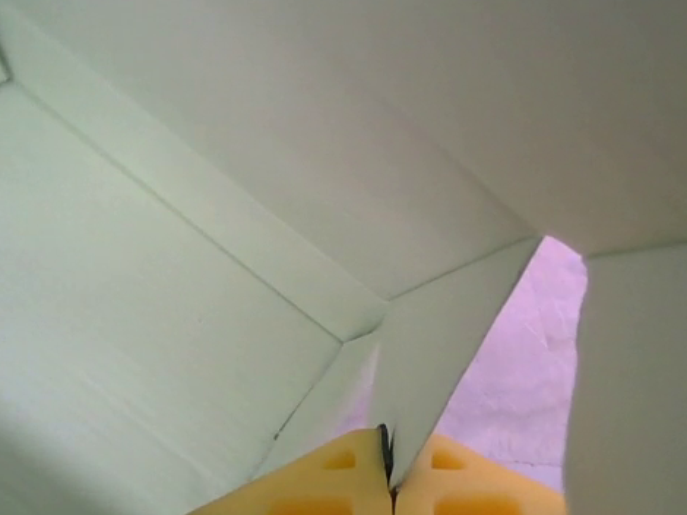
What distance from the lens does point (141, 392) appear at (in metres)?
0.173

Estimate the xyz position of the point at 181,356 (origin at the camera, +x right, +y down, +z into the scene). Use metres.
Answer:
(-0.049, 0.030, 0.178)

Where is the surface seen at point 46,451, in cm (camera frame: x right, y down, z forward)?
(-8.2, 5.3, 16.3)

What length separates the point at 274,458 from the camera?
0.169 meters

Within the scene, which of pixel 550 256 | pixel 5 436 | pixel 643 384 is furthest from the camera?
pixel 550 256

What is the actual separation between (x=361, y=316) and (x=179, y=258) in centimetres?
6.2

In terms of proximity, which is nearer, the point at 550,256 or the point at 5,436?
the point at 5,436

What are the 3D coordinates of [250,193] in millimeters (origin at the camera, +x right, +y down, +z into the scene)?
(-26, -18, 167)

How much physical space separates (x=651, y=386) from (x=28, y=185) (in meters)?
0.181

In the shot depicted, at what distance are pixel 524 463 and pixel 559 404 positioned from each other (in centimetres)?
2.5

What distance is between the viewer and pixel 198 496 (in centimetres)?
16.8

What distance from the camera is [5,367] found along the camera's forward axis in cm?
16.8

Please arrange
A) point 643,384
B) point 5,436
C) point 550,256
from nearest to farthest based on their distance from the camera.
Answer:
1. point 643,384
2. point 5,436
3. point 550,256

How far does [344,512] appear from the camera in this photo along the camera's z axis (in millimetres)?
70

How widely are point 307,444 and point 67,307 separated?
0.270 feet

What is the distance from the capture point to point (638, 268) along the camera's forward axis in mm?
67

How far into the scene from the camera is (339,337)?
0.186 meters

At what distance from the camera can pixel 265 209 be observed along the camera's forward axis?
6.68 inches

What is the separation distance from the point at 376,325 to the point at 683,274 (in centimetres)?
11.8

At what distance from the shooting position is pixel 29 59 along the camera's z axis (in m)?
0.170

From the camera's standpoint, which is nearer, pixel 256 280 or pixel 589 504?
pixel 589 504
